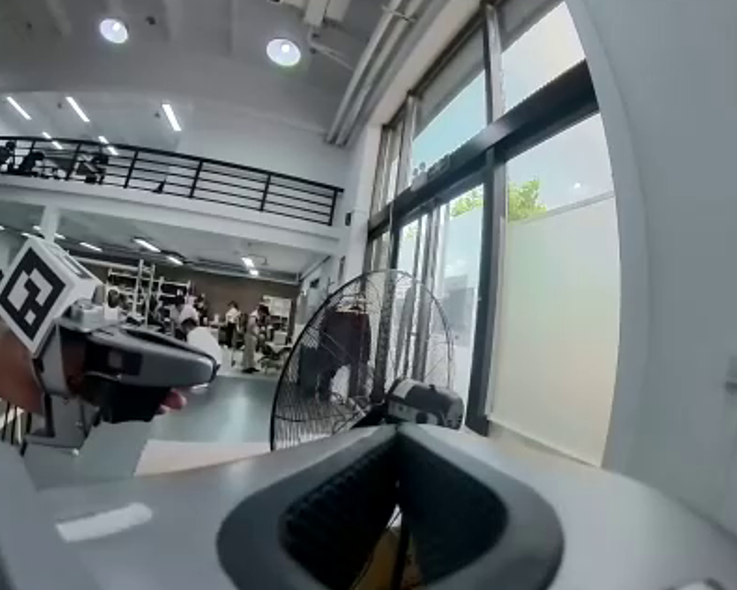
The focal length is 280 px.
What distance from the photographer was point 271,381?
3.42m

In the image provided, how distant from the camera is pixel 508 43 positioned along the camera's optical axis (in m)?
1.35

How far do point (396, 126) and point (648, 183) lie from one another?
3.05 m

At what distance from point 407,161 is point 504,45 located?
1394 mm

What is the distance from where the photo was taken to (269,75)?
310.9 cm

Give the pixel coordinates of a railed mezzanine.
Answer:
(155, 196)

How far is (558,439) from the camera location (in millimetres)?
1002

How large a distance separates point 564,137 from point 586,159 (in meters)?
0.20

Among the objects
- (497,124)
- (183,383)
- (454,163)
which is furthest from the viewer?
(454,163)

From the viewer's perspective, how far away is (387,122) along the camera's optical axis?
3119 mm

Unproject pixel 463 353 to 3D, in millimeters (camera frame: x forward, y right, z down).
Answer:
(1725, 604, 381)

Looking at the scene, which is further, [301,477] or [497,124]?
[497,124]

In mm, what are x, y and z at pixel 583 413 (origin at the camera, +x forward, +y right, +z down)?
(916, 858, 493)

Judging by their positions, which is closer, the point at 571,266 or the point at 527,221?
the point at 571,266

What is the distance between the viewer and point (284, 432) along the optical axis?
520 millimetres

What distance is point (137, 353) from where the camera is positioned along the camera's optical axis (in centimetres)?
19.5

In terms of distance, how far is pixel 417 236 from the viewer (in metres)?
2.44

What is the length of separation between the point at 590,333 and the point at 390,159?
2781mm
